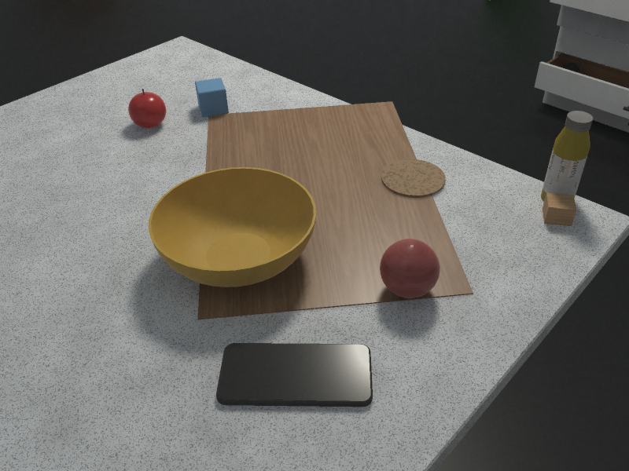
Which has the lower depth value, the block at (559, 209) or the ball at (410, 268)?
ball

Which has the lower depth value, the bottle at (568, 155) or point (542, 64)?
bottle at (568, 155)

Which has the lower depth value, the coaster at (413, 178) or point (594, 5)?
coaster at (413, 178)

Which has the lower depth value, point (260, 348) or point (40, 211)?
point (260, 348)

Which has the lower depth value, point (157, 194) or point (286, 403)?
point (286, 403)

